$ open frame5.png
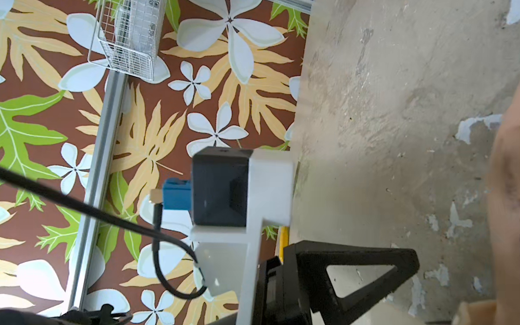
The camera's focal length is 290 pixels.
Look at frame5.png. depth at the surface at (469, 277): 16.1 cm
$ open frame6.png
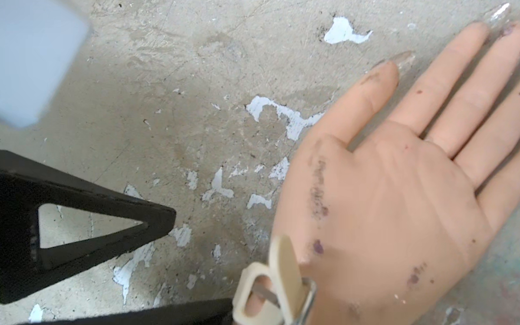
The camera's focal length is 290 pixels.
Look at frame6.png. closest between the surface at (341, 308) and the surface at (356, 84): the surface at (341, 308)
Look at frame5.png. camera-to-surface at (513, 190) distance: 10.2 cm
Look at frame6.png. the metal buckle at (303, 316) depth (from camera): 8.4 cm
